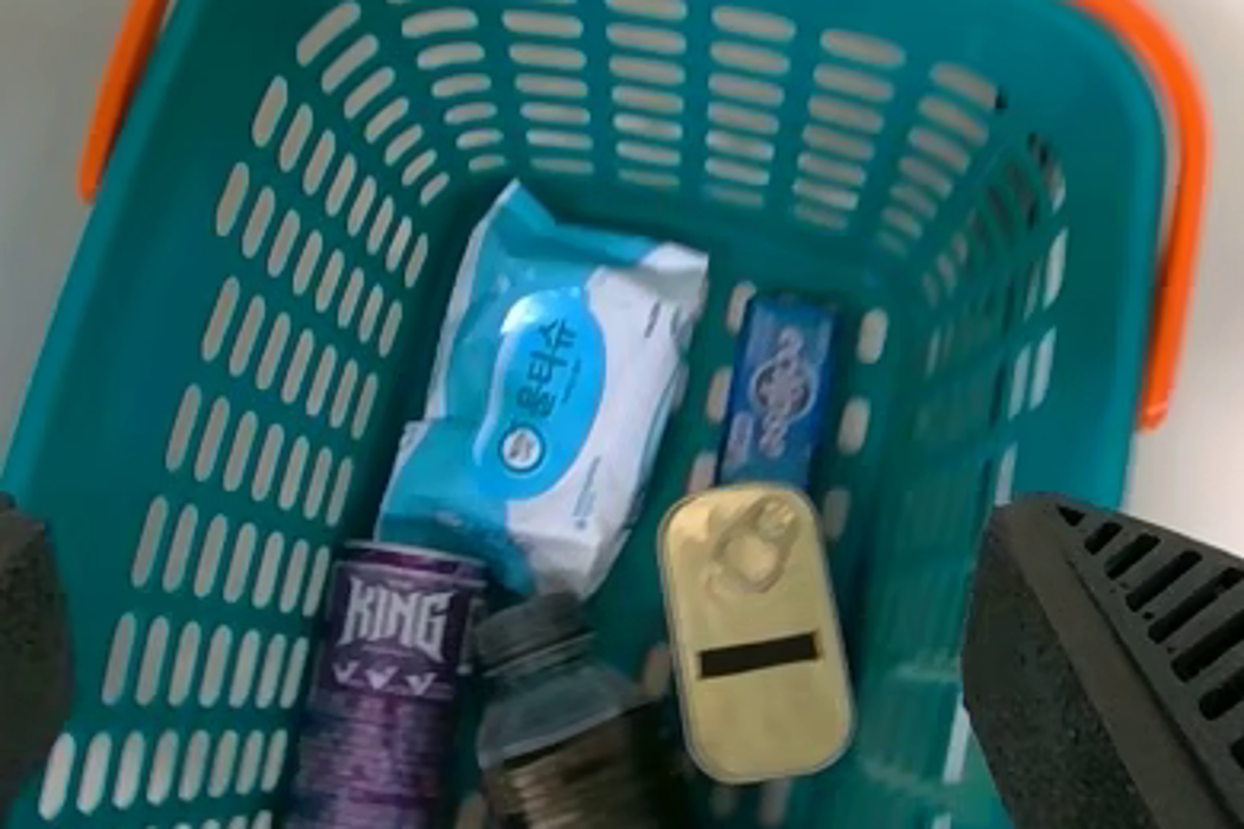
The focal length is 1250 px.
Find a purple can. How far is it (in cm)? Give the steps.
Location: (368, 776)
Endpoints: (296, 757), (452, 790)
Size in the image = √((452 − 296)² + (790 − 757)²) = 159 px
Physical size ≈ 5.5 cm
Distance from the camera = focal length × physical size / size in the image = 1250 × 5.5 / 159 = 43.2 cm
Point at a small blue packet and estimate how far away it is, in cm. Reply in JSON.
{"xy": [783, 393], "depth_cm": 47.1}
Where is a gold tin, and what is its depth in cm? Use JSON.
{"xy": [757, 648], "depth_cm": 43.0}
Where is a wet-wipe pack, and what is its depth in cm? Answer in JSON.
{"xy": [550, 393], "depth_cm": 45.6}
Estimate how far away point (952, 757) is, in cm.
31.7
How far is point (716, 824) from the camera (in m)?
0.44
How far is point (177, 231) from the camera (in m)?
0.33
